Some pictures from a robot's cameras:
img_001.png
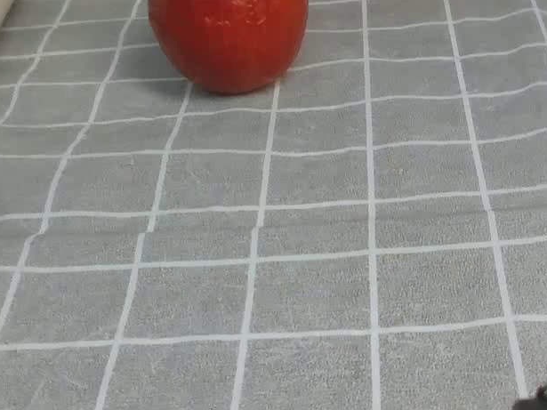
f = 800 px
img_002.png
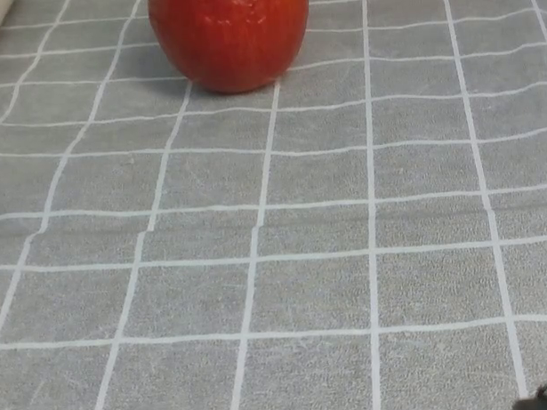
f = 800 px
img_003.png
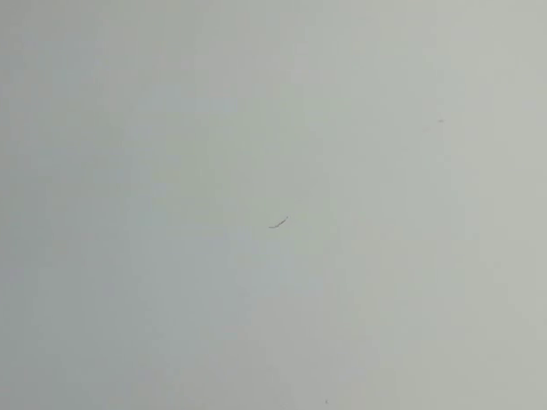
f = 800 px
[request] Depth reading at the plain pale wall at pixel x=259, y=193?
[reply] 82.4 cm
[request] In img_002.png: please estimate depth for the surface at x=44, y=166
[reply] 40.3 cm
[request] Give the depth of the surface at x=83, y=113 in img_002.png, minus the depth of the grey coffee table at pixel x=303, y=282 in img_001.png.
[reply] 12.2 cm
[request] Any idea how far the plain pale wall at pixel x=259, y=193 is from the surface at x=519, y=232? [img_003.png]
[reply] 26.0 cm
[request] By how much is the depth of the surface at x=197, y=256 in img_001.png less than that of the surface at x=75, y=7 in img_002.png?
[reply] 20.6 cm
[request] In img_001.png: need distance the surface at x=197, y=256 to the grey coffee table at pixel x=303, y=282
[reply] 4.9 cm
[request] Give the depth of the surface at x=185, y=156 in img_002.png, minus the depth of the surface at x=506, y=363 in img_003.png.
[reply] -35.6 cm
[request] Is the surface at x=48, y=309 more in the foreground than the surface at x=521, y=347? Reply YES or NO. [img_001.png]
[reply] NO
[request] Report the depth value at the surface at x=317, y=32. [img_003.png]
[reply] 80.8 cm
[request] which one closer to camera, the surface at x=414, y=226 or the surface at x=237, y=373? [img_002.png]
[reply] the surface at x=237, y=373
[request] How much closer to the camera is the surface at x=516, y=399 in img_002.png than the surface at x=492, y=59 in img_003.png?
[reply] 50.6 cm
